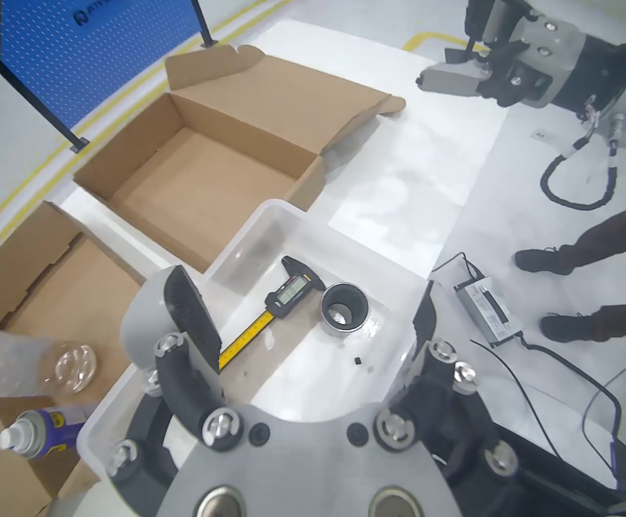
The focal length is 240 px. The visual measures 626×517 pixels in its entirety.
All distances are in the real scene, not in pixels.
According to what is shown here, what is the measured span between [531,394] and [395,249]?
65.4 cm

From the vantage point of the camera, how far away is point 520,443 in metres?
0.534

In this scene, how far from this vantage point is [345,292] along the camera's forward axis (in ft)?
0.801

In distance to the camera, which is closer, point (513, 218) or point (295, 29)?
point (295, 29)

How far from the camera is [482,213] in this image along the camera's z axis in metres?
1.161

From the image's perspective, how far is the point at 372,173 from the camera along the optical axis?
0.381 metres

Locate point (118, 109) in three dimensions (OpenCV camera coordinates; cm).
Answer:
(-150.0, -125.7, 173.6)

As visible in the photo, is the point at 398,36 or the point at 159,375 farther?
the point at 398,36

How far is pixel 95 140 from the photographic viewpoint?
164.1 cm

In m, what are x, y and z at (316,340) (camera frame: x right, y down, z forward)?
(0.012, 0.090, 0.294)

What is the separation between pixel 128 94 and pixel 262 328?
253.6cm

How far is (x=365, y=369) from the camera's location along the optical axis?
0.279 metres

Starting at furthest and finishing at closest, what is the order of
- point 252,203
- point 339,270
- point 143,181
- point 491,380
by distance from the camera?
point 491,380 > point 143,181 > point 252,203 > point 339,270

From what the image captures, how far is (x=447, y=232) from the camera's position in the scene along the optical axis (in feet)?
1.106

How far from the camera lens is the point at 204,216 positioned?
0.368 meters

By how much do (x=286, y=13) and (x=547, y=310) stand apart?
3.008 m

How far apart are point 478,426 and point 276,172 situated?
396 millimetres
